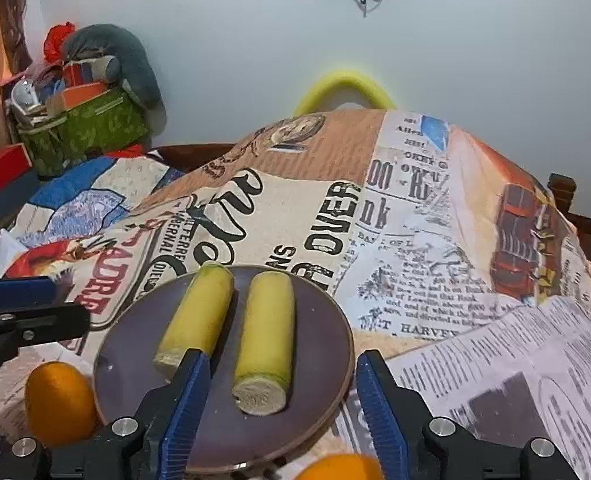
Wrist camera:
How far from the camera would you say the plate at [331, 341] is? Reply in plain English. Approximately 24.3 cm.
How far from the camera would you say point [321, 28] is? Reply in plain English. Approximately 118.3 cm.
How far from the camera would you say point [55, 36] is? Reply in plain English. Approximately 137.0 cm.
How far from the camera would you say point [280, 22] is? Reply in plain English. Approximately 120.6 cm.
